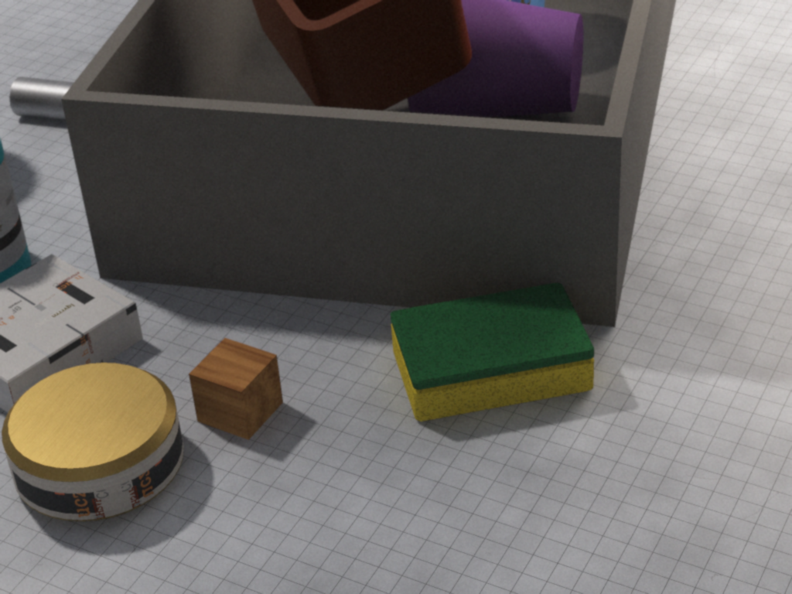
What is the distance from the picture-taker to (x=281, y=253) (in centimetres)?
85.5

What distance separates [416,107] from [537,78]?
0.261ft

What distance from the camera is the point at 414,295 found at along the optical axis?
0.852 m

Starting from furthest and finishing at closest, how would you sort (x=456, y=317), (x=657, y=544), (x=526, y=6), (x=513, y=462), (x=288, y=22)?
(x=526, y=6)
(x=288, y=22)
(x=456, y=317)
(x=513, y=462)
(x=657, y=544)

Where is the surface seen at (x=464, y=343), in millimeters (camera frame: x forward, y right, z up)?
(786, 35, -24)

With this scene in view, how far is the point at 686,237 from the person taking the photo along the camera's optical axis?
89.6cm

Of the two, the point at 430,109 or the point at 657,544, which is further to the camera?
the point at 430,109

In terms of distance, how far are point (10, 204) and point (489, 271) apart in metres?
0.276

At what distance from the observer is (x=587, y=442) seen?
762 millimetres

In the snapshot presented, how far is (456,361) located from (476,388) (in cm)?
1.7

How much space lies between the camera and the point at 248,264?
0.866 meters

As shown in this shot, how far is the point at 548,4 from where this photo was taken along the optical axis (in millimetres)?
1135

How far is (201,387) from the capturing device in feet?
2.538

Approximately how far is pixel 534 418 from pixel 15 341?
276 mm

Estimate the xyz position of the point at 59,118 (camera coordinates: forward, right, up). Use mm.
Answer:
(1037, -227, 120)

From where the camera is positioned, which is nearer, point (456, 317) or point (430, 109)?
point (456, 317)

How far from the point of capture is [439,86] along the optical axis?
3.144 feet
